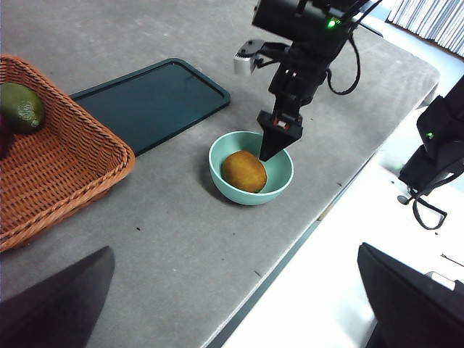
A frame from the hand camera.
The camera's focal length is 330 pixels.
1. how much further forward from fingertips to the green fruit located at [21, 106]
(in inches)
12.8 inches ahead.
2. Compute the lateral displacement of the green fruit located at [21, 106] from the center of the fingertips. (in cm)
Estimate: 28.0 centimeters to the left.
